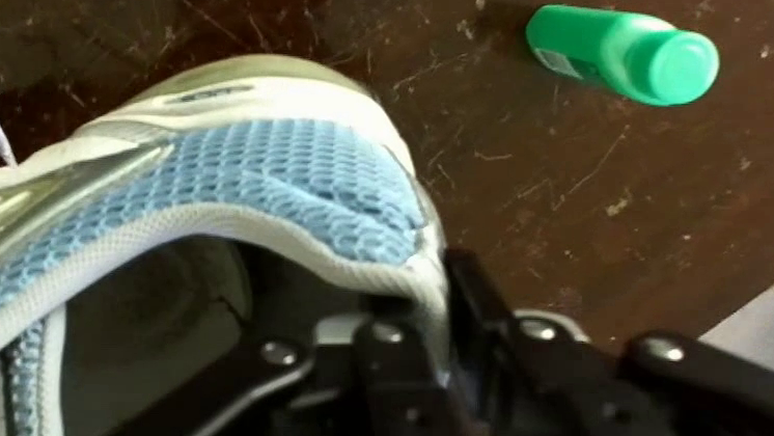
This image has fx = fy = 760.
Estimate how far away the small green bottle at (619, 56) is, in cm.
25.6
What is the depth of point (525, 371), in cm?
11.7
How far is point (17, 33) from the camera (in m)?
0.318
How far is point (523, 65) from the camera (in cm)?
33.0
